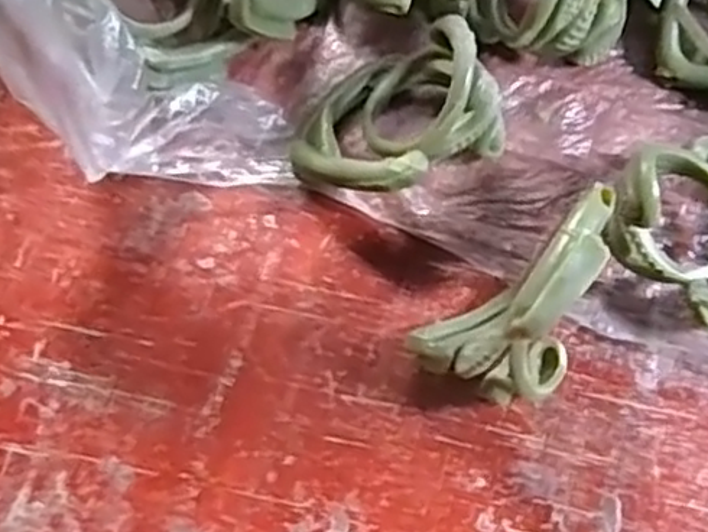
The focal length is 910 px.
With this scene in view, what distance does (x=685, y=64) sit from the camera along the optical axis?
16.7 centimetres

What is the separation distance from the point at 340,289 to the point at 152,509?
0.048 metres

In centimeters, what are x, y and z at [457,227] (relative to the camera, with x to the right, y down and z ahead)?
(1.9, -0.7, 16.7)

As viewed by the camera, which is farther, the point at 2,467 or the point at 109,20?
the point at 2,467

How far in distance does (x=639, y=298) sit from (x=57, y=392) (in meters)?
0.103

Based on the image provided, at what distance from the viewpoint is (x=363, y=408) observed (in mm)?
158

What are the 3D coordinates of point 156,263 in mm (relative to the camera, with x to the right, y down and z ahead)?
(-35, 0, 168)

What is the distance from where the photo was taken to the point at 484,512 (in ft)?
0.496

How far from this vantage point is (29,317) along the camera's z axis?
0.167 metres

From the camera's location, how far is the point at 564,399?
156 millimetres

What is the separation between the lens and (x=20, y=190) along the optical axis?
17.4 cm

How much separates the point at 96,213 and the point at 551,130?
0.086m

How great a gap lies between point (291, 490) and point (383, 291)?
0.124 ft

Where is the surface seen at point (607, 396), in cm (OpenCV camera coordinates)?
(4.4, 2.3, 15.5)

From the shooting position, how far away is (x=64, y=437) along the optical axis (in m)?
0.160

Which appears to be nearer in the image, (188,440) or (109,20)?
(109,20)

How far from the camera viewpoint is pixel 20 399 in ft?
0.531

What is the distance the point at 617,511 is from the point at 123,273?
0.096m

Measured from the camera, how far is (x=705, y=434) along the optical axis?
15.2 centimetres

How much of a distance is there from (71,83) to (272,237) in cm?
4.5
